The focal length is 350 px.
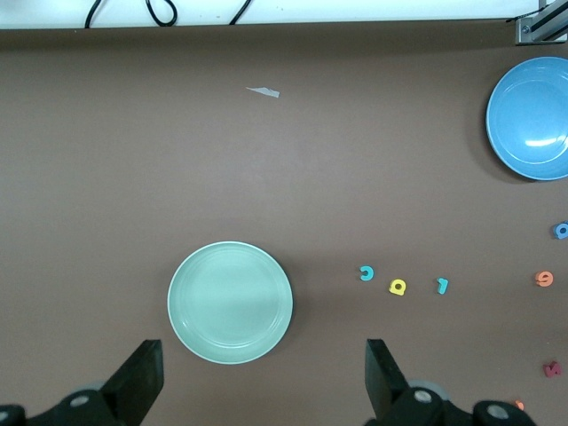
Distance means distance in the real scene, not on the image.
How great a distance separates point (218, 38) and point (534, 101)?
53.0cm

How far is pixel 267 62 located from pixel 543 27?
434mm

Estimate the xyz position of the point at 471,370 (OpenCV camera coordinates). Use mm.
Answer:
(315, 262, 581)

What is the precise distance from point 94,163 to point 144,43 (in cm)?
21.0

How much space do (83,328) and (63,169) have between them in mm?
265

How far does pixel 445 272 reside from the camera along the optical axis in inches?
22.62

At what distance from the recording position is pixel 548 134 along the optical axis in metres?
0.568

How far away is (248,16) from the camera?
1.798 ft

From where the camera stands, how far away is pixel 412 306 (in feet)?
1.886

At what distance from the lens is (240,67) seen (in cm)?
55.6

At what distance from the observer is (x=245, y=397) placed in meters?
0.573

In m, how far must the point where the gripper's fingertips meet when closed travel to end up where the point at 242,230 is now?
0.408

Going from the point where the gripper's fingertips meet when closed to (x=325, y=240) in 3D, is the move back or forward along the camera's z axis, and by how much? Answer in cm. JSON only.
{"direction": "forward", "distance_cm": 40.4}

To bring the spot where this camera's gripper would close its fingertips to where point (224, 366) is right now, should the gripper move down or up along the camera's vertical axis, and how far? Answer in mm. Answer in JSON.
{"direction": "down", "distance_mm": 186}

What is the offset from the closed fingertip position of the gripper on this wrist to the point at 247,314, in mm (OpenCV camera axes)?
(-55, 99, 401)

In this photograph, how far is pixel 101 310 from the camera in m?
0.564

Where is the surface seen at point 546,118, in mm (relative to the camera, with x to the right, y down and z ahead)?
(431, -164, 566)

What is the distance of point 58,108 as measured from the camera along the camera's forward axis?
1.809 feet

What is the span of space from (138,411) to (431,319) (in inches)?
21.67

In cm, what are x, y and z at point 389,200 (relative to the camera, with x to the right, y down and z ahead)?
(16.9, -2.8, 56.9)

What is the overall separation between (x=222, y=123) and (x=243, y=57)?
11.3 centimetres

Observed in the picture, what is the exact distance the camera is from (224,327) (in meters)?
0.565
